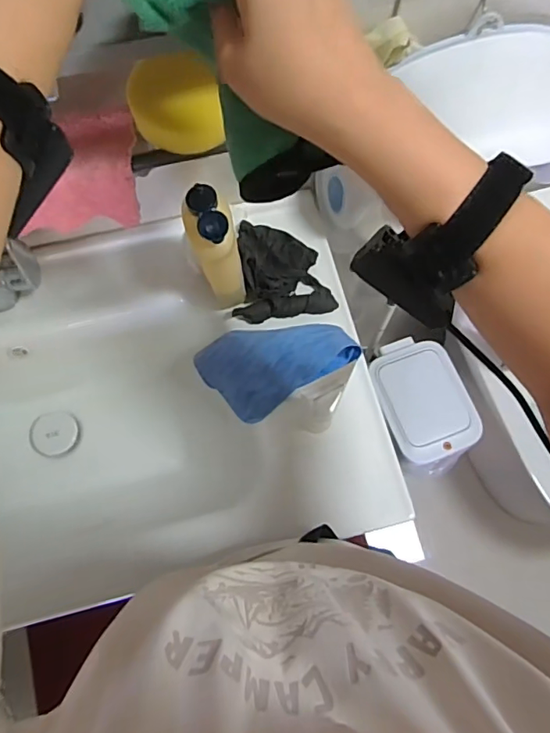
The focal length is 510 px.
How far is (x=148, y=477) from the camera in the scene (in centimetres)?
81.4

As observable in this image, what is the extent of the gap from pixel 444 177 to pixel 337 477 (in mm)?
453

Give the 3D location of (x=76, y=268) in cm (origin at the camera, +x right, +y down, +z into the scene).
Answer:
(-28.3, -14.0, 72.9)

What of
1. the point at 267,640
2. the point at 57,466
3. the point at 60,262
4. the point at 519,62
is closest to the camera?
the point at 267,640

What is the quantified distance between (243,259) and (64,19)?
415 mm

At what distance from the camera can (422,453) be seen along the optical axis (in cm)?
114.9

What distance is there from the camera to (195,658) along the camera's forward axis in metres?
0.25

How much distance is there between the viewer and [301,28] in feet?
0.81

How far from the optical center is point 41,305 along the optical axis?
2.415 feet

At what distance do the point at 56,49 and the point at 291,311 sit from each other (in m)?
0.45

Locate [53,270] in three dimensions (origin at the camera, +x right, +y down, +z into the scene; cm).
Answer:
(-31.3, -13.5, 72.4)

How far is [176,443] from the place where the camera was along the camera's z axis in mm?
808

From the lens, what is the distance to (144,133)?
464mm

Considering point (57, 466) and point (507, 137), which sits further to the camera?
point (57, 466)

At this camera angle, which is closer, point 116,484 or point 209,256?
point 209,256

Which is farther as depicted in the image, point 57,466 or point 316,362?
point 57,466

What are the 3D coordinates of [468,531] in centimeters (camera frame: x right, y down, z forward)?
(58.4, 49.9, 154.6)

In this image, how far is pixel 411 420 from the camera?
45.46 inches

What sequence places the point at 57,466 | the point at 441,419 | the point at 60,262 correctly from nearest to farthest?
the point at 60,262 < the point at 57,466 < the point at 441,419

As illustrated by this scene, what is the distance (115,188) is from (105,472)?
487mm

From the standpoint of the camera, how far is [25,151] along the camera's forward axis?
248 mm

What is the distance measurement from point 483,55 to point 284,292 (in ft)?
1.13

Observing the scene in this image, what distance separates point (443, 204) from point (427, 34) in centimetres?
41.3
